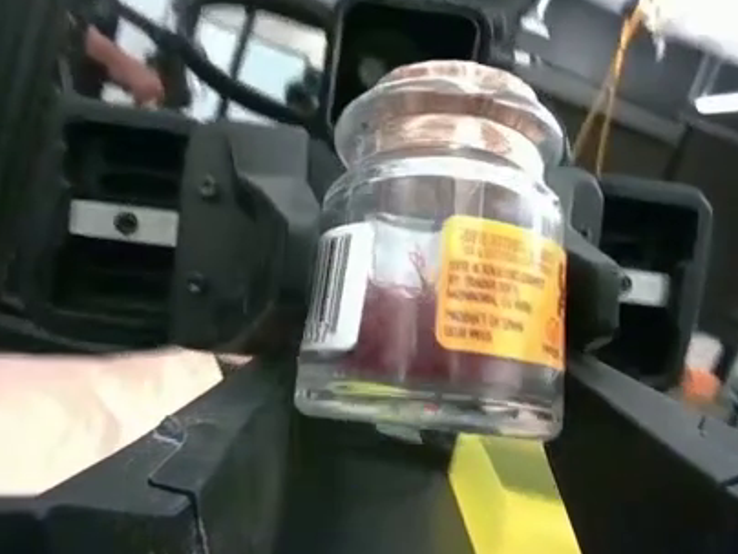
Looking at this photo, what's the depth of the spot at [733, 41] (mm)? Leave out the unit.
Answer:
3702
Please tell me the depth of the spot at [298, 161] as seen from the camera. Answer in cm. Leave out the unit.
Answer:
14.5
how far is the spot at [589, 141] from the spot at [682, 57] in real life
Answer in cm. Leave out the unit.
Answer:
78.4
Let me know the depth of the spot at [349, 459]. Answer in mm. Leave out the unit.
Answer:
573
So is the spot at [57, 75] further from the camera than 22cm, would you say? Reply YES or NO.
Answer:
YES
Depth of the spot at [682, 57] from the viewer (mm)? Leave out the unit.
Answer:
3777
